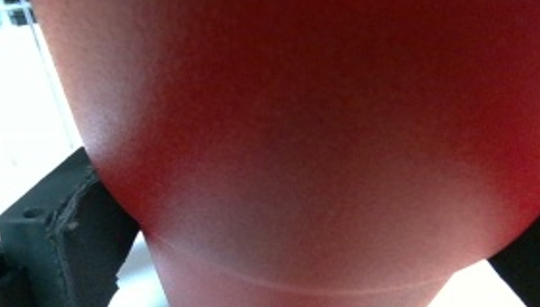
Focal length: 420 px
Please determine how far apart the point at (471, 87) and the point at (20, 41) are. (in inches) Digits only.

13.5

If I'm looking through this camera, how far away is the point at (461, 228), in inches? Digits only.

2.1

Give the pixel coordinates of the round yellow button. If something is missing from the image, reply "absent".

absent

